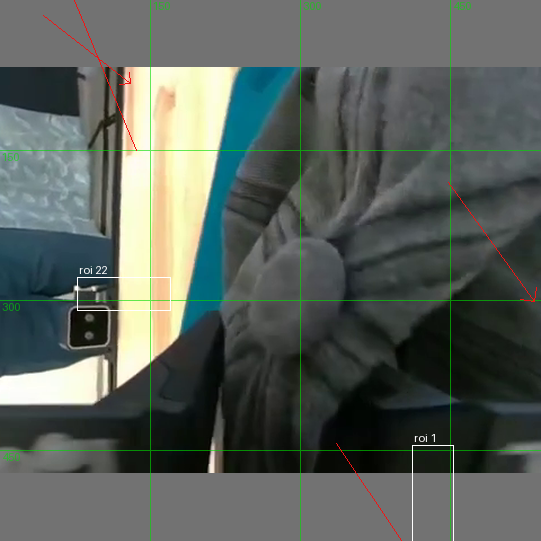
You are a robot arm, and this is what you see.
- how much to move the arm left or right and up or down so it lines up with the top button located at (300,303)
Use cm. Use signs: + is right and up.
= +0.4, +2.4
